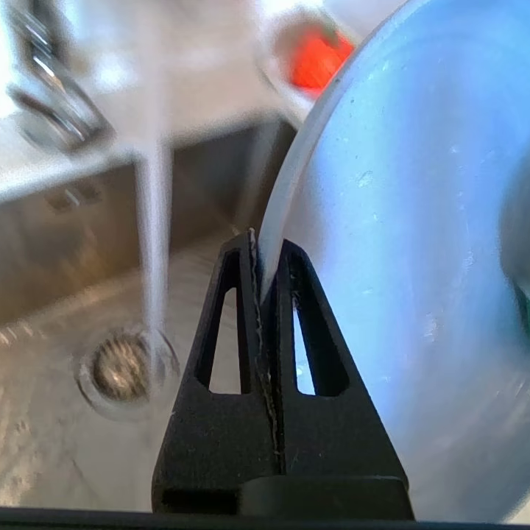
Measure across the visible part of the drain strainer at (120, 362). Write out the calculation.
True size ≈ 10.2 cm
Edges: (102, 339), (154, 404)
Apparent size = sqrt((154 - 102)^2 + (404 - 339)^2) = 83 px
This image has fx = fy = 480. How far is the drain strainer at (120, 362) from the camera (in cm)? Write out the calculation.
Distance = focal length * true size / apparent size = 480 * 10.2 / 83 = 59.0 cm
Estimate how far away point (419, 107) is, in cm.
15.6
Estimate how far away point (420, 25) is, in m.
0.141
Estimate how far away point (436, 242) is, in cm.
18.0
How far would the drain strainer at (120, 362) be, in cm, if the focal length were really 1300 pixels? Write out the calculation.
Distance = focal length * true size / apparent size = 1300 * 10.2 / 83 = 159.8 cm
